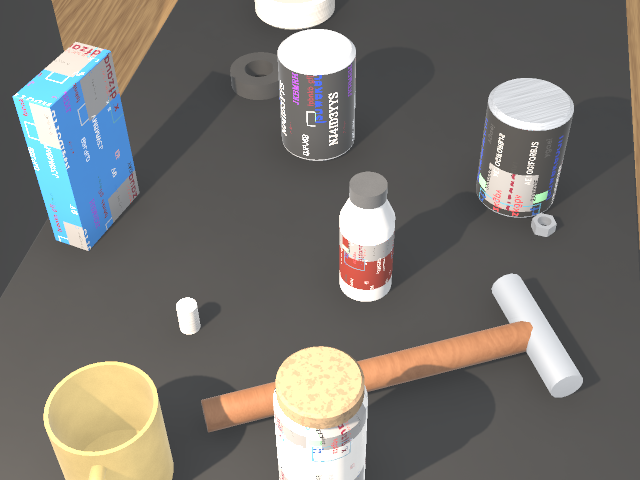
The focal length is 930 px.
Question: distance the jar at x=320, y=416 and the bottle at x=366, y=239
Answer in cm. Digits only.
Answer: 20.7

Question: So how far is the nut at x=544, y=221 from the point at x=636, y=139? Answer in cm. Digits only.
Answer: 134.0

Question: Find the depth of the bottle at x=366, y=239. Answer in cm. Digits only.
Answer: 73.7

Question: How far is the point at x=37, y=228 from the point at x=2, y=110? Answer in cm. Digits only.
Answer: 25.4

Question: which one is more distant the jar at x=320, y=416 or the nut at x=544, y=221
Answer: nut

Question: Which sits in front relative to the camera, the point at x=303, y=78 or the point at x=271, y=76?
Answer: point at x=303, y=78

Question: Which is closer: the point at x=636, y=139, the point at x=333, y=113?
Answer: point at x=333, y=113

